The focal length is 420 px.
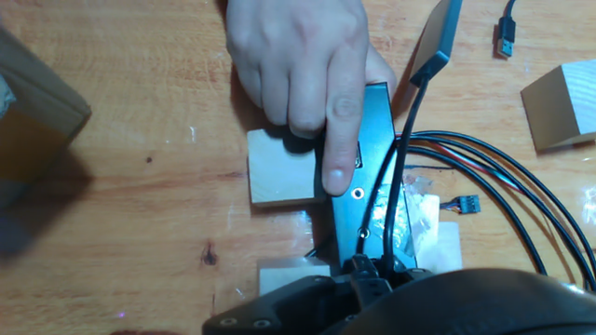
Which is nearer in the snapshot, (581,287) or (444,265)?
(444,265)

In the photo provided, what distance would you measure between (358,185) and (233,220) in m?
0.115

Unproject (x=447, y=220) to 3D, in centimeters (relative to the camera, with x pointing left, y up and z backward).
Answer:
(-10.7, -3.8, -31.4)

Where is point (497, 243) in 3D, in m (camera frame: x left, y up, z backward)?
(-0.143, -0.055, -0.312)

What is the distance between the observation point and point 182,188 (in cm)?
31.6

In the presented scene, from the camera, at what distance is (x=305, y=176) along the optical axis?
0.267 meters

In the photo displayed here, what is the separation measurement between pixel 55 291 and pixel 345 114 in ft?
0.799

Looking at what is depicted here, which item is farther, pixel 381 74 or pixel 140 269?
pixel 140 269

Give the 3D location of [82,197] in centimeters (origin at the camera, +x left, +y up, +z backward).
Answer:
(16.4, -2.1, -31.3)

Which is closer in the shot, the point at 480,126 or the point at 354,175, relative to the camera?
the point at 354,175

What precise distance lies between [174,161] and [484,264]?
0.243m

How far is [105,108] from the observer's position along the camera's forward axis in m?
0.326

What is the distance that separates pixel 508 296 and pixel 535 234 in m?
0.264

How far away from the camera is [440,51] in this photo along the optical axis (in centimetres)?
24.2

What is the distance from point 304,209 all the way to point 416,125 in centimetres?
10.9

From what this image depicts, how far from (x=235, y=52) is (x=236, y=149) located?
97 millimetres

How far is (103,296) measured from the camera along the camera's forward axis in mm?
301

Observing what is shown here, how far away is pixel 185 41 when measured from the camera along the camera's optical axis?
337 millimetres

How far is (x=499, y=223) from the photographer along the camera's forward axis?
12.40 inches

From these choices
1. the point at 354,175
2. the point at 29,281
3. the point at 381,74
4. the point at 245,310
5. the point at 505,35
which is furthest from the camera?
the point at 505,35

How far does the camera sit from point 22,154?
28.0 cm

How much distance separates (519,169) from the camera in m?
0.322

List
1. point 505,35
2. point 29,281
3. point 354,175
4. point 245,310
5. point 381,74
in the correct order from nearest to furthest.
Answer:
1. point 245,310
2. point 354,175
3. point 381,74
4. point 29,281
5. point 505,35
